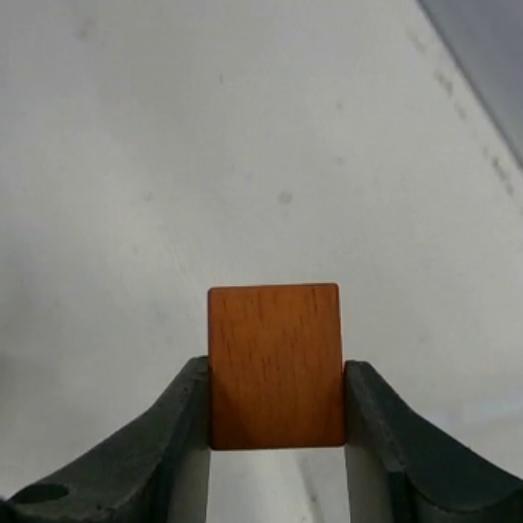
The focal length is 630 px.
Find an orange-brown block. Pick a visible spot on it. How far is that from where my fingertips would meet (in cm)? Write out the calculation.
Where the fingertips would meet: at (283, 357), depth ~ 14.9 cm
Orange-brown block: at (274, 335), depth ~ 14.2 cm
Forward = object depth - fingertip depth = 14.2 - 14.9 = -0.7 cm
Right of the fingertips ~ -0.2 cm
Down from the fingertips ~ -0.6 cm
Total distance = sqrt(forward**2 + right**2 + down**2) = sqrt((-0.7)**2 + (-0.2)**2 + (-0.6)**2) = 0.9 cm
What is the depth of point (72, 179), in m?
0.403
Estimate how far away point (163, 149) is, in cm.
42.3
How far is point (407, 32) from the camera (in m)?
0.508
